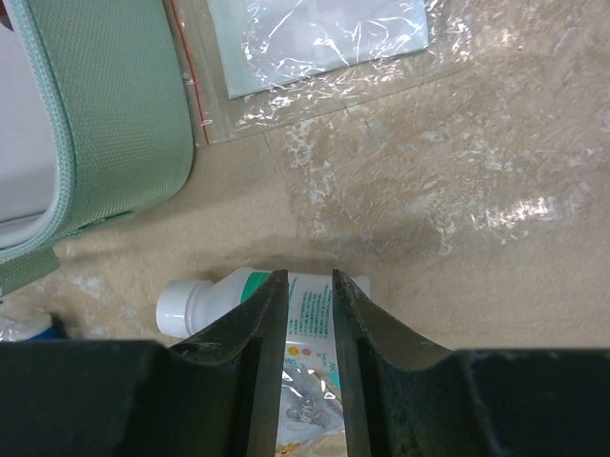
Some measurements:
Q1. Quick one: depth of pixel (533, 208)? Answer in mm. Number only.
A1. 165

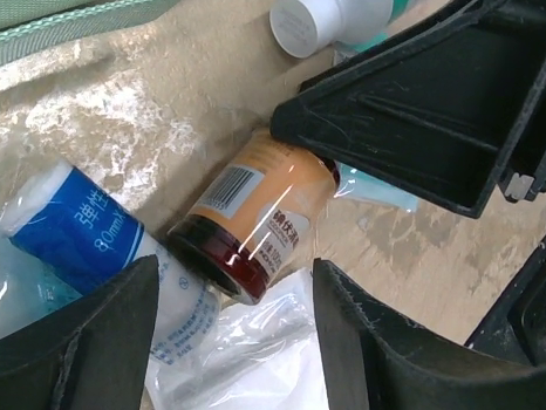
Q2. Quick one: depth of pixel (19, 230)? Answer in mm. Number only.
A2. 138

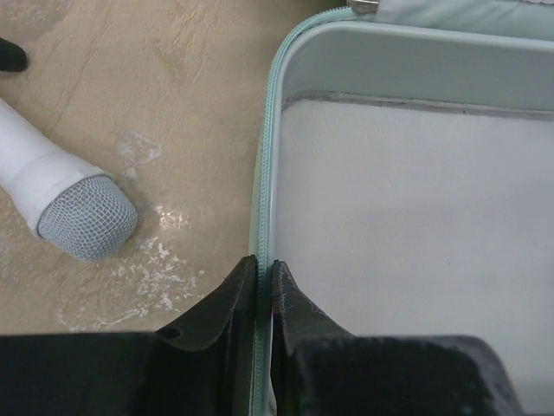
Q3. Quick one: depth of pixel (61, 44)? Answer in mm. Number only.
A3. 215

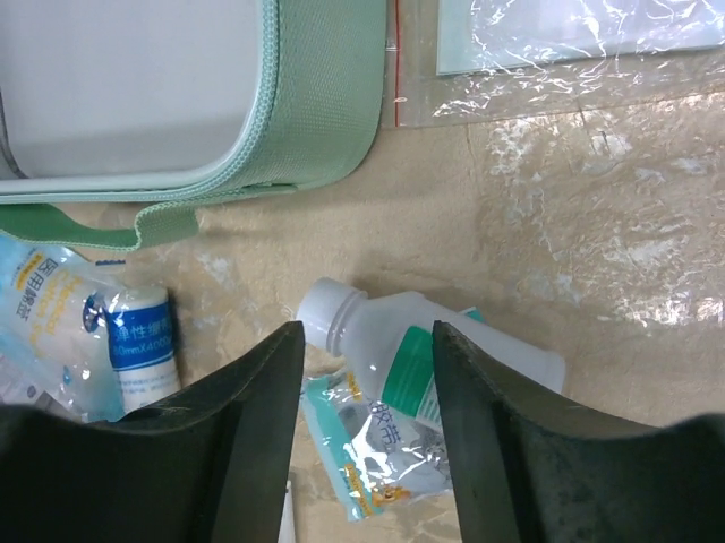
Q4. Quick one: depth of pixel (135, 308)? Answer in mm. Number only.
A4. 231

